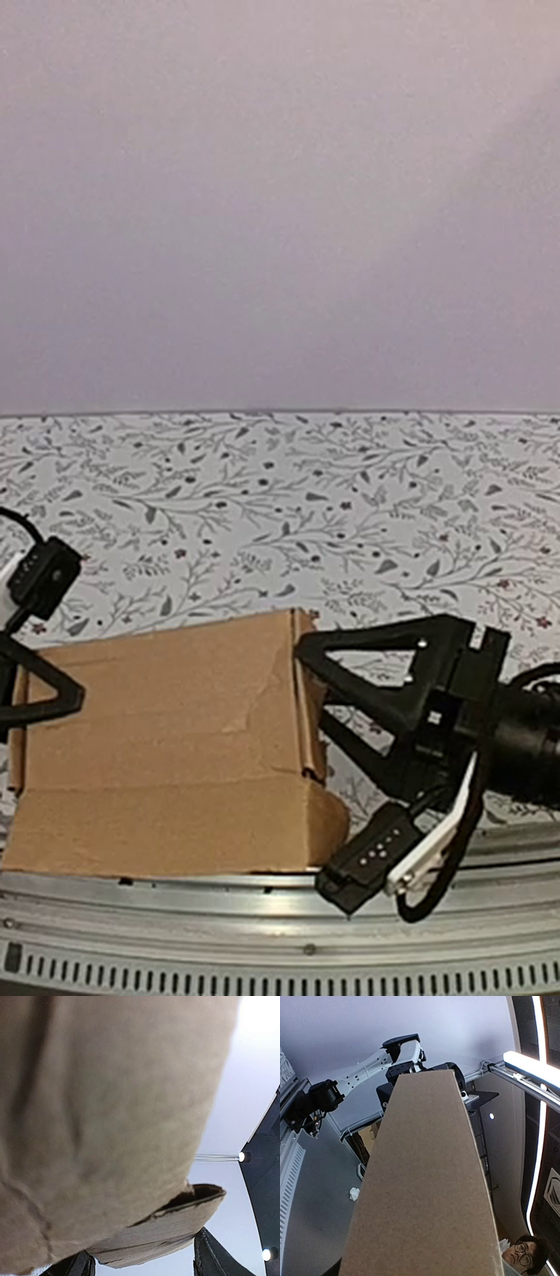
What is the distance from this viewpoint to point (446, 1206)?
6.6cm

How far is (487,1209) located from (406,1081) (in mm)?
117

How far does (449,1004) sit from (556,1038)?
1.98 meters

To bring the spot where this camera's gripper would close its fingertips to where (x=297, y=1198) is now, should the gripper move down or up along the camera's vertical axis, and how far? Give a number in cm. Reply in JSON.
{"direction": "down", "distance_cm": 8.9}

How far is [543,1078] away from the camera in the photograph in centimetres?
51.4

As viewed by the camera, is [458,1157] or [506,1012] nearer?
[458,1157]

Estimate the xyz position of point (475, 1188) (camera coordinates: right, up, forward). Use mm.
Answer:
(21, -20, 72)

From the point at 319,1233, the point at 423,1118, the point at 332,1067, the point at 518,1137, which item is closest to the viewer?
the point at 423,1118

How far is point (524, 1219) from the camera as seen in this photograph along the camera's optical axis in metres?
4.23

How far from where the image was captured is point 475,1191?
7.1 cm

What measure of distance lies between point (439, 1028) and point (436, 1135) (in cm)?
74.7

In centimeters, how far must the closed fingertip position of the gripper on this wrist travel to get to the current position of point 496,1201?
615.6

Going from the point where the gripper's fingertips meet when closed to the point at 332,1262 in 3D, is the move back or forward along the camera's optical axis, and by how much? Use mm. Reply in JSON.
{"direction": "forward", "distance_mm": 274}

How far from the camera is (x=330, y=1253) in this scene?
38.2 centimetres

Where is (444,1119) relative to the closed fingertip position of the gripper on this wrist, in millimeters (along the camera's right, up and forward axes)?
(13, 60, 13)

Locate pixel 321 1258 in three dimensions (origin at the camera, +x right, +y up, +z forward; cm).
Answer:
(-21.4, -26.7, 34.0)

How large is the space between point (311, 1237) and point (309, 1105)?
1.171 feet

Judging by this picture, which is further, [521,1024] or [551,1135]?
[551,1135]

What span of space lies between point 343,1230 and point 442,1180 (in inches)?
21.27

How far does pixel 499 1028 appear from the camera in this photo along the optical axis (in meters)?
0.76

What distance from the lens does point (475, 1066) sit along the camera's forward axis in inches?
32.94

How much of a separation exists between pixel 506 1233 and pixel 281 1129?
21.828 feet

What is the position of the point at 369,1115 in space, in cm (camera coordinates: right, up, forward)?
(-22.6, 8.9, 85.7)

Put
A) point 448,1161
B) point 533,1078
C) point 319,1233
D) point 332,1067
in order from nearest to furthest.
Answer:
point 448,1161
point 319,1233
point 533,1078
point 332,1067

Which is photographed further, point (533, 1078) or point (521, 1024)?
point (521, 1024)

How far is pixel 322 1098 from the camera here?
499 mm

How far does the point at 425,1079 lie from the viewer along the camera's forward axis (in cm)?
15.2
